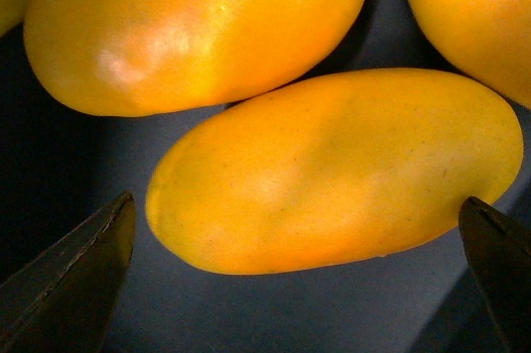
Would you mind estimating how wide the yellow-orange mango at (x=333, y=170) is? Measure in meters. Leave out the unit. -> 0.052
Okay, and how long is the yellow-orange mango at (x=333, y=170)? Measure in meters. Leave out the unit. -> 0.106
